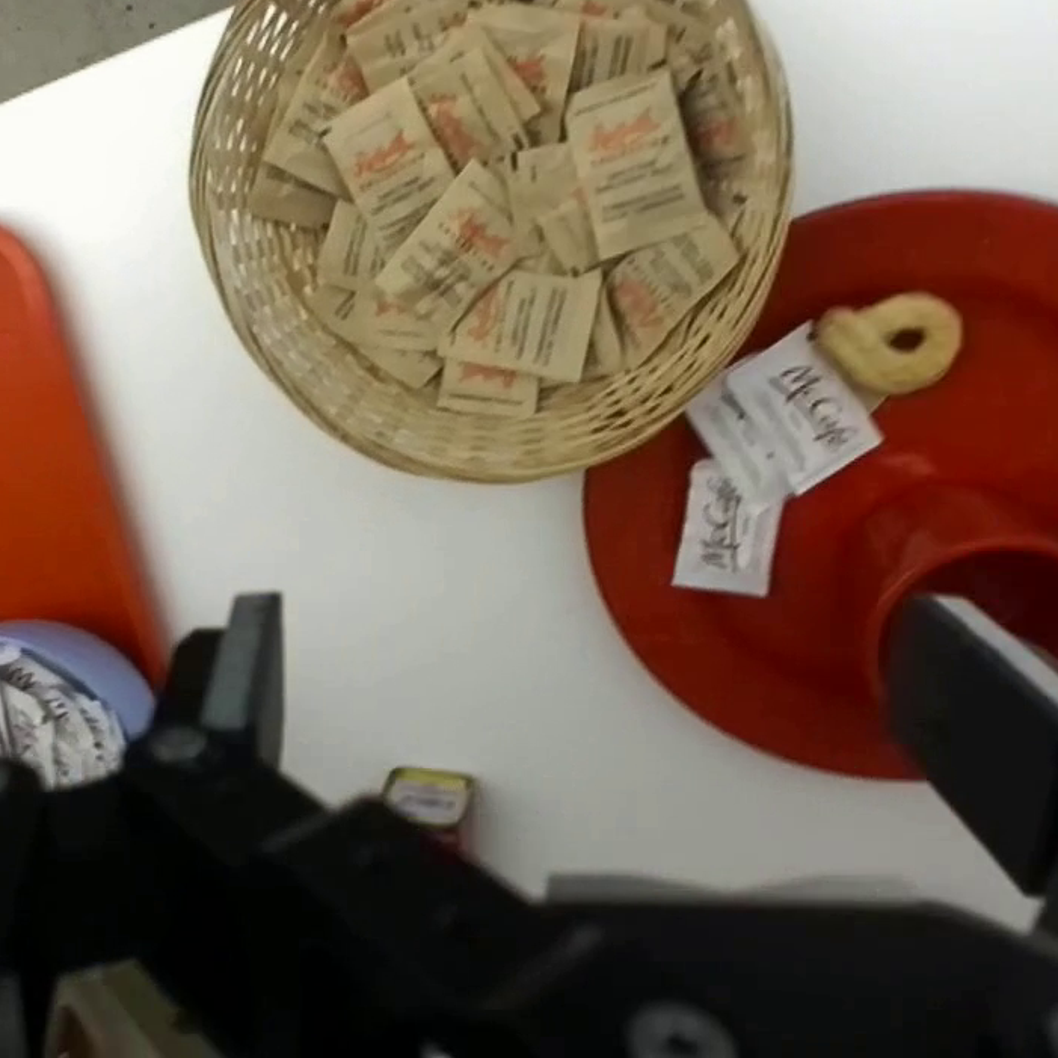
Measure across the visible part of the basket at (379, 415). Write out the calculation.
Physical size ≈ 21.7 cm
Edge pixels: (195, 227), (788, 227)
Size in the image = 788 - 195 = 593 px
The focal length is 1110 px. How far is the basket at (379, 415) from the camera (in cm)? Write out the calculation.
Depth = focal length × physical size / size in the image = 1110 × 21.7 / 593 = 40.6 cm
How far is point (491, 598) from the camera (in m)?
0.55
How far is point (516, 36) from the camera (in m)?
0.40
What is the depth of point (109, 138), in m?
0.52
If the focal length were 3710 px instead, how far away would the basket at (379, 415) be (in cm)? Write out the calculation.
Depth = focal length × physical size / size in the image = 3710 × 21.7 / 593 = 135.8 cm
